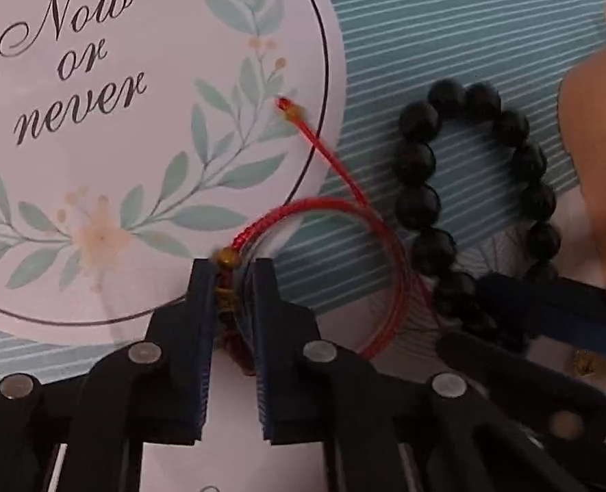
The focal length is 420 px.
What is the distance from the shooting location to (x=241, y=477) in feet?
0.433

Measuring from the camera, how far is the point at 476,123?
0.150 meters

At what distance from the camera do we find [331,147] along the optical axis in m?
0.141

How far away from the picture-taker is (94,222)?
0.127 m

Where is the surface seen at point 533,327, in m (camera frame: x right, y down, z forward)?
(0.072, 0.028, 0.116)

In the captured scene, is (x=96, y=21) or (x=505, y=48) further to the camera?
(x=505, y=48)

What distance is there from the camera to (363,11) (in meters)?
0.146

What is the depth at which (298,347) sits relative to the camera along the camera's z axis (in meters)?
0.089

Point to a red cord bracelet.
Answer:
[317, 216]

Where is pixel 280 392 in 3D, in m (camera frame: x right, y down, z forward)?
(-0.004, 0.030, 0.082)

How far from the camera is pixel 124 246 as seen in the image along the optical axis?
12.8 cm

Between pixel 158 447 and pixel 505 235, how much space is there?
0.146 meters

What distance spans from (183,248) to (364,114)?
0.255ft

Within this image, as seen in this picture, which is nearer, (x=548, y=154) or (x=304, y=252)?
(x=304, y=252)

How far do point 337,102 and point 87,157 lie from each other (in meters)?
0.089

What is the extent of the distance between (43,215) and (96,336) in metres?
0.045

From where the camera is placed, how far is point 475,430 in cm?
6.9
